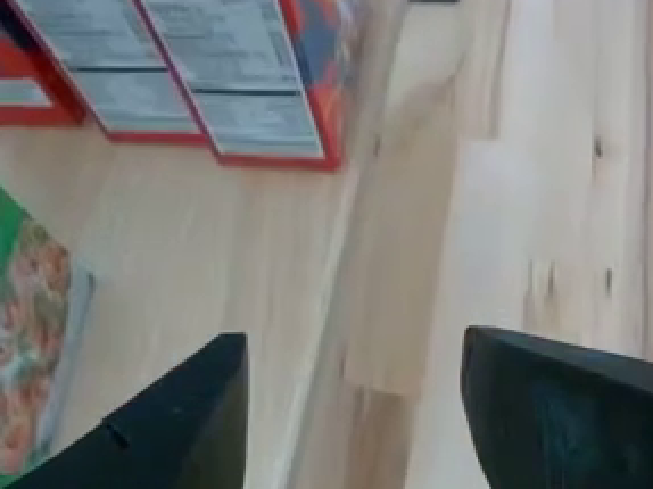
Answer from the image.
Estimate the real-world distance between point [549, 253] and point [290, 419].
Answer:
Just about 22.1 centimeters.
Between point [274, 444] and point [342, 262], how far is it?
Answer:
About 6.1 centimeters, straight-line.
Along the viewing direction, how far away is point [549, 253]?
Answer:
Approximately 38.8 centimeters.
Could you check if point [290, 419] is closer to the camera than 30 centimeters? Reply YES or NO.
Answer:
YES
